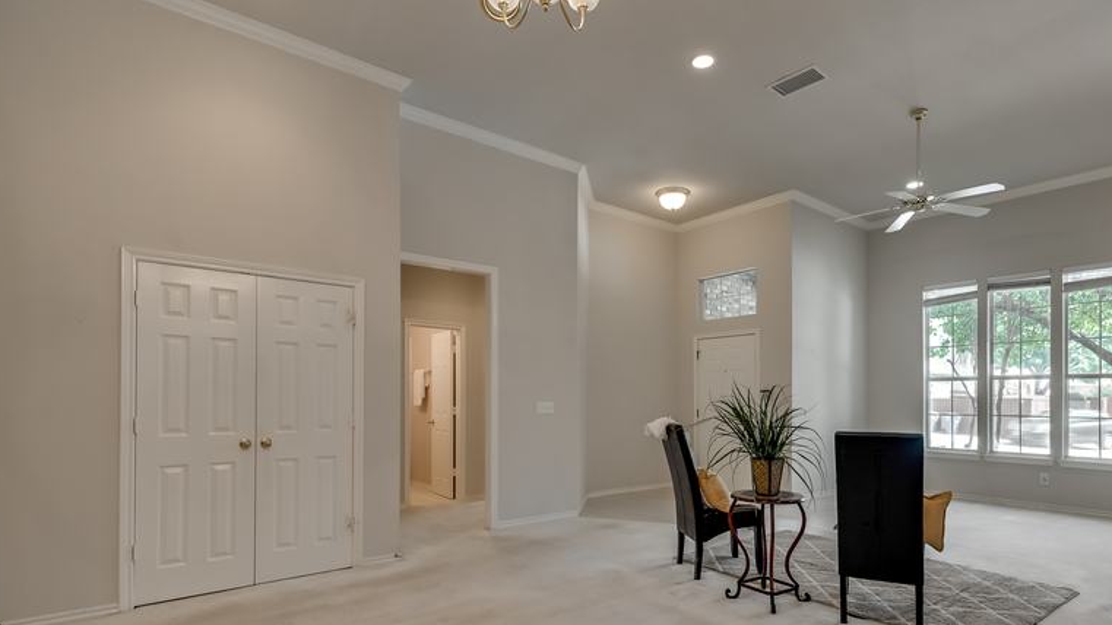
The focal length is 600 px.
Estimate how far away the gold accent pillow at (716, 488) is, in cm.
414.5
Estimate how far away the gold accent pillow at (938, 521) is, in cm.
366.0
